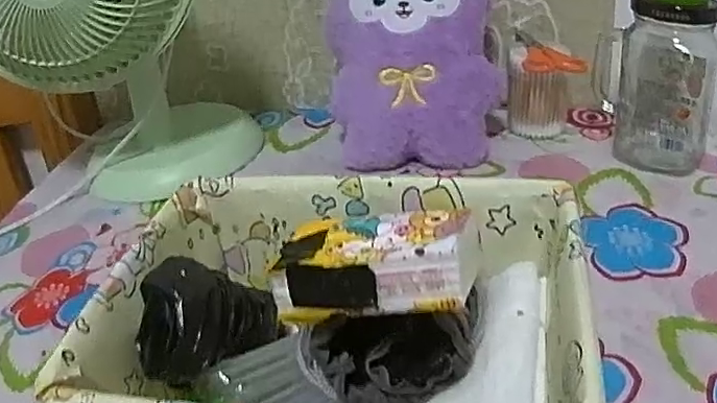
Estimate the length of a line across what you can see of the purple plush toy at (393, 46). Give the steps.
Actual span ~ 12.4 cm
Edge pixels: (332, 50), (483, 41)
Span in the image = sqrt((483 - 332)**2 + (50 - 41)**2) = 151 px
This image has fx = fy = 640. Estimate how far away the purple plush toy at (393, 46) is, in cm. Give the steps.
Depth = focal length * actual span / span in the image = 640 * 12.4 / 151 = 52.6 cm
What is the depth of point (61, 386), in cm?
19.5
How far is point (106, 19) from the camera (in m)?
0.384
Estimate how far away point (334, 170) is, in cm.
52.8
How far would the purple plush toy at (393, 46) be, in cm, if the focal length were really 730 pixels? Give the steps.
Depth = focal length * actual span / span in the image = 730 * 12.4 / 151 = 59.9 cm
